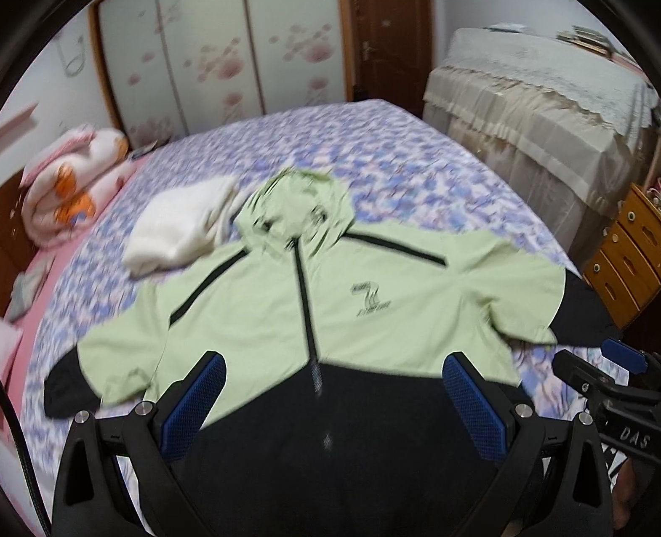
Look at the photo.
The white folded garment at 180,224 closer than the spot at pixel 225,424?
no
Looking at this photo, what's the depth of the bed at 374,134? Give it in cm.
88.3 centimetres
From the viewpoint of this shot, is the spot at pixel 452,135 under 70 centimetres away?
no
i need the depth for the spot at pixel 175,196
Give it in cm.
59.8 centimetres
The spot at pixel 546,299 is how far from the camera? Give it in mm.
342 millimetres
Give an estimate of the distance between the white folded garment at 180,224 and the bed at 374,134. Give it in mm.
748 millimetres
